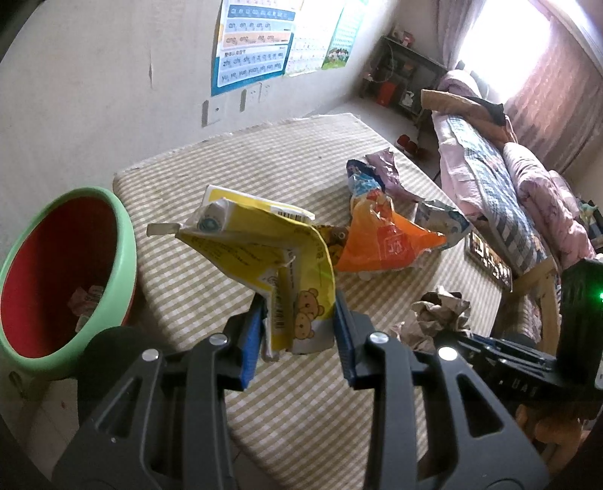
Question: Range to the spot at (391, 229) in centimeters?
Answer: 22.4

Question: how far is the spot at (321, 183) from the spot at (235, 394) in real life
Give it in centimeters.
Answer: 29.2

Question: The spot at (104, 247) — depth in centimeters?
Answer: 25.3

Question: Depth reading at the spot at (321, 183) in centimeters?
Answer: 33.7

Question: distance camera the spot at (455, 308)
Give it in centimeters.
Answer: 15.2

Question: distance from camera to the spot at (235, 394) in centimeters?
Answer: 16.0

